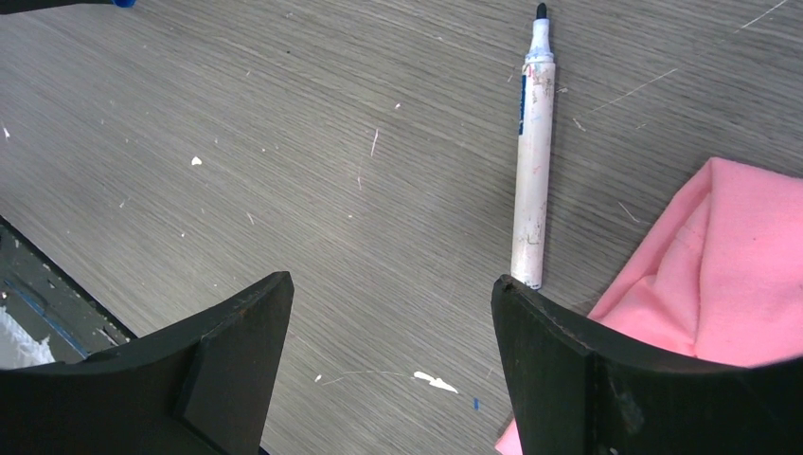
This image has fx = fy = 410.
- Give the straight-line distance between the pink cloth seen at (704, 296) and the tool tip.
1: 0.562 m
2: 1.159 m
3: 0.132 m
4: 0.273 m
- 3
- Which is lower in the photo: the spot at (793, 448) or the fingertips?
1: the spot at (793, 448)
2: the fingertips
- 1
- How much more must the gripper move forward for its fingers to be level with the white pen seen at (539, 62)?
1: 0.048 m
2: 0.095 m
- 2
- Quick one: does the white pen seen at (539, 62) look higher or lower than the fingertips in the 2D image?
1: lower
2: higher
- 2
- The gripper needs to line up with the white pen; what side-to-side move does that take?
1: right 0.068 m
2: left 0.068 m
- 1
